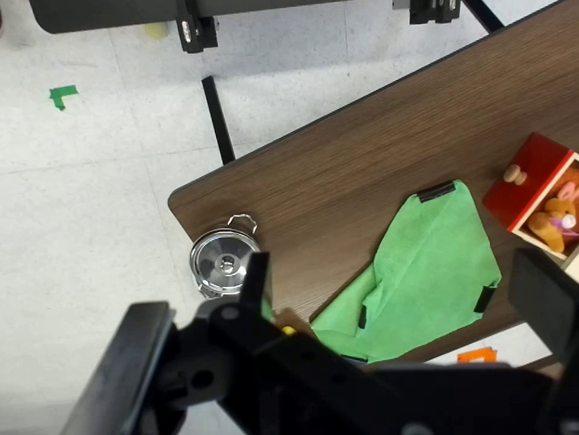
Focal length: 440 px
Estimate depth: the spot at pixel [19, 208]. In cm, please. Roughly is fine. 149 centimeters
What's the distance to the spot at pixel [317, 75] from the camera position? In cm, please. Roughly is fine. 128 centimeters
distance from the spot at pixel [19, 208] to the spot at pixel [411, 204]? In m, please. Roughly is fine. 1.34 meters
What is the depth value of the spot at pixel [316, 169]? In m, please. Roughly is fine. 0.61 meters
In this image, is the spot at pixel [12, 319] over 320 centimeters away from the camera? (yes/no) No
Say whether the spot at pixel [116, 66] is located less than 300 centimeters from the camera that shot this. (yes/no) Yes
